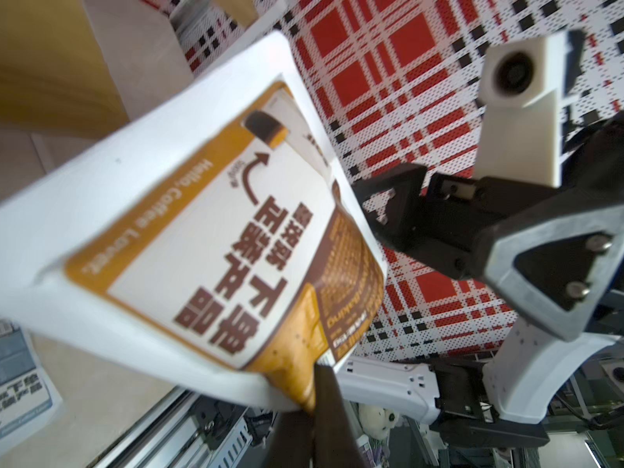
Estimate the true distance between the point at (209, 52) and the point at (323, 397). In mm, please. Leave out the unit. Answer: 853
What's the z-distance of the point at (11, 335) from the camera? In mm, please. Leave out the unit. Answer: 261
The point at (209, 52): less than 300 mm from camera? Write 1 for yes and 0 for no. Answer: 0
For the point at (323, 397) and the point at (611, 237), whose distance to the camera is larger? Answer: point at (611, 237)
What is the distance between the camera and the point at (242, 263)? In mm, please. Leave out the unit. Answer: 61
